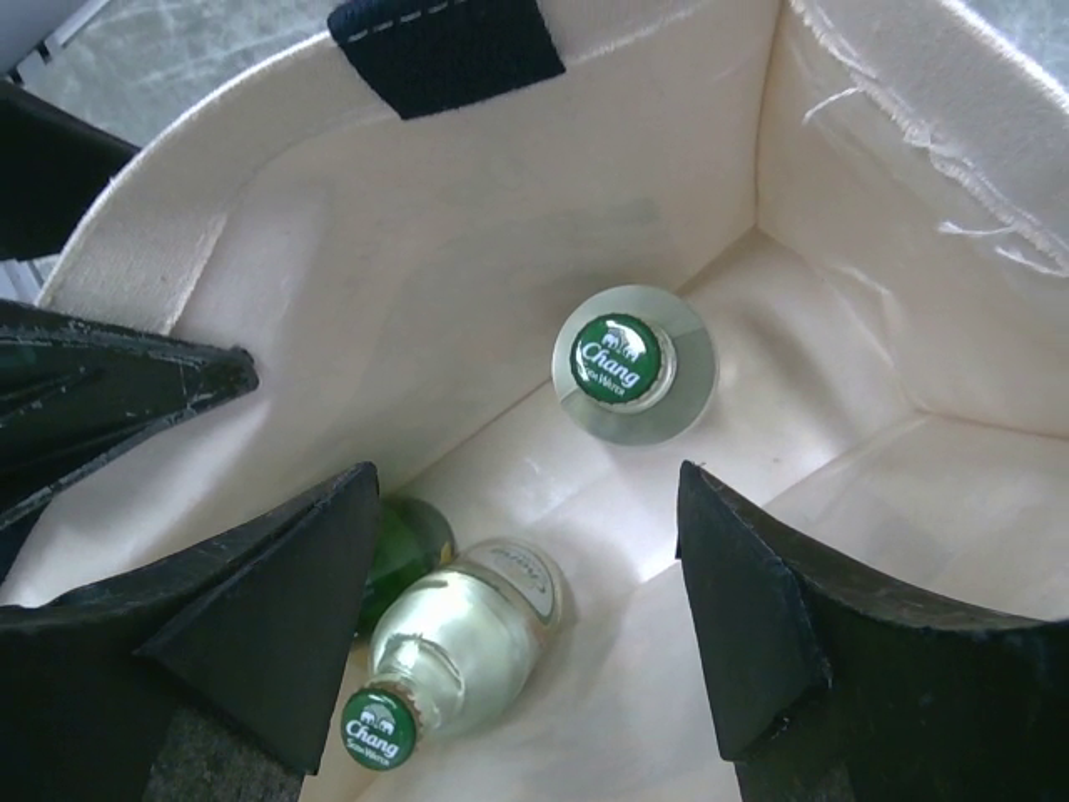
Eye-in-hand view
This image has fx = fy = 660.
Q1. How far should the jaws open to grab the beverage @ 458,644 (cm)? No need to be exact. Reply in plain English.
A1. Measured across, the beverage @ 458,644 comes to 6 cm.

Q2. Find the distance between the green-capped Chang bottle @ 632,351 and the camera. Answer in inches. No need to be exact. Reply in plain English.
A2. The green-capped Chang bottle @ 632,351 has a depth from the camera of 8 in.

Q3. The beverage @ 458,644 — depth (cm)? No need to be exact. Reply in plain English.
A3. Along the camera's viewing axis, the beverage @ 458,644 is 25 cm out.

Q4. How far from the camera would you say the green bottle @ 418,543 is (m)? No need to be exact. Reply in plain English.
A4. The range from the camera to the green bottle @ 418,543 is 0.34 m.

